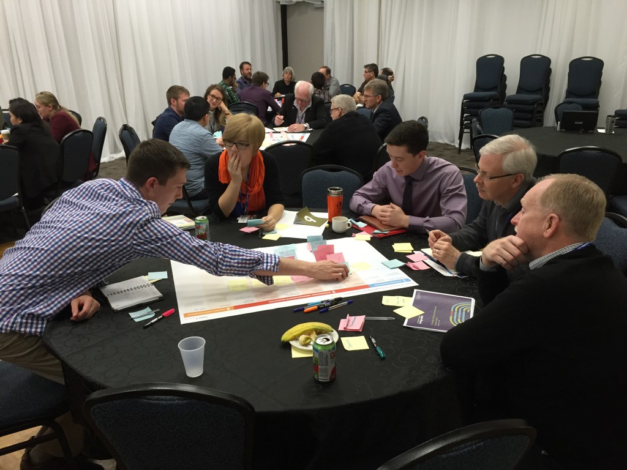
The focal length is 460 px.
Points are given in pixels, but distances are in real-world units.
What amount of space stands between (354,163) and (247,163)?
1.73 m

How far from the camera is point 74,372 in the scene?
1.47 meters

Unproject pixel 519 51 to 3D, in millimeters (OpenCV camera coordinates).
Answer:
(3528, -3150, 7883)

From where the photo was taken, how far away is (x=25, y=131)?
4.40 m

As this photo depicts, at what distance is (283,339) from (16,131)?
4165 mm

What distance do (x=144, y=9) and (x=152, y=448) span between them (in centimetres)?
849

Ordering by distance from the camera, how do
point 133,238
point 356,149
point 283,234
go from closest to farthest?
1. point 133,238
2. point 283,234
3. point 356,149

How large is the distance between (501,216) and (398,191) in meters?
0.75

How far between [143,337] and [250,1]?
979cm

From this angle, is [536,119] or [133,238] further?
[536,119]

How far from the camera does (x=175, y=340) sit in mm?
1570

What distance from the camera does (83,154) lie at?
4766 mm

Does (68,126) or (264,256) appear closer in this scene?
(264,256)

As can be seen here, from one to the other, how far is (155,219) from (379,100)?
4446 millimetres

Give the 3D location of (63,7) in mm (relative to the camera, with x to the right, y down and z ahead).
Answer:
(-3878, -3545, 7156)

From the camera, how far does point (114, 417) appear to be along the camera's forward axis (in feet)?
3.79

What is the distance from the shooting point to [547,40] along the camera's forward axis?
749 cm

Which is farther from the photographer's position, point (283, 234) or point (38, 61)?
point (38, 61)

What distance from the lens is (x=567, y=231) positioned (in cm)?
138

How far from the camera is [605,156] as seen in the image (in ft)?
11.8

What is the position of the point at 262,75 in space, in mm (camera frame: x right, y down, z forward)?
(-812, -2565, 7402)

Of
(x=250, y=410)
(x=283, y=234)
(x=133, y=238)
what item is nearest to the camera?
(x=250, y=410)

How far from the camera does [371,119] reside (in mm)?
5613
